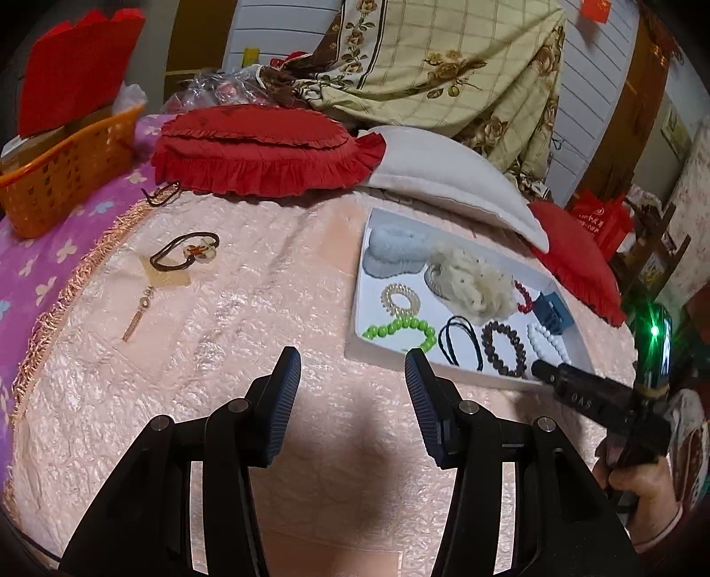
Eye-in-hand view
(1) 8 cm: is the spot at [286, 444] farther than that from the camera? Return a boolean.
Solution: True
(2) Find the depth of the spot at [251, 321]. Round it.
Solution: I'd estimate 22 cm.
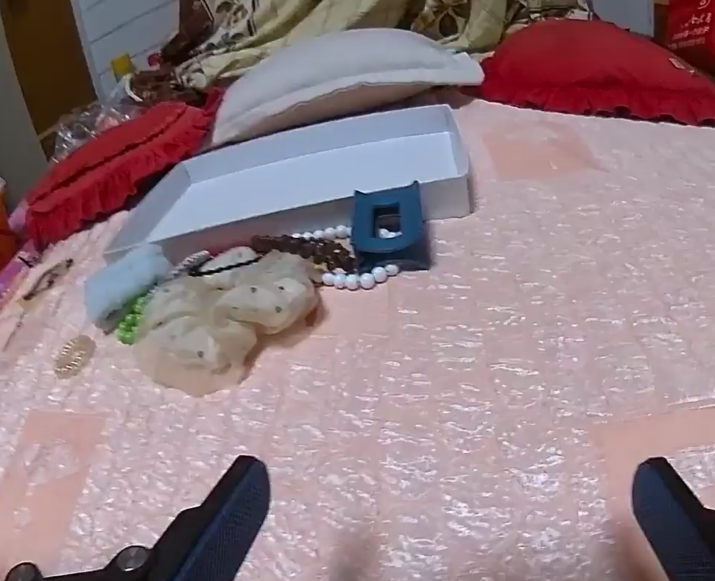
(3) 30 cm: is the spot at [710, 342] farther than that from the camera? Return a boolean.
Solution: False
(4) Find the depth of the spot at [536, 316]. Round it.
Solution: I'd estimate 24 cm.
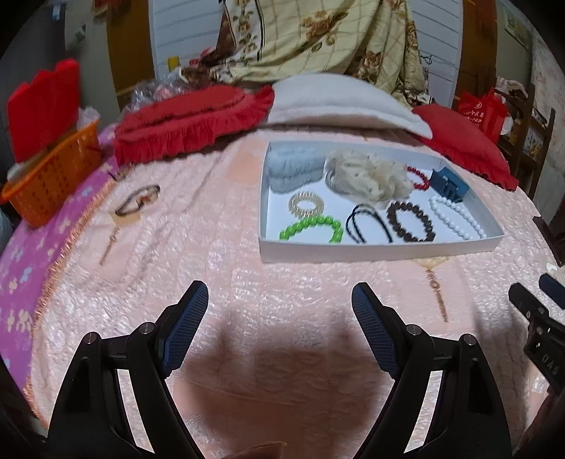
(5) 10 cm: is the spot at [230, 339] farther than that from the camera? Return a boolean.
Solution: True
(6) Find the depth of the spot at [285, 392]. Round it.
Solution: I'd estimate 12 cm.
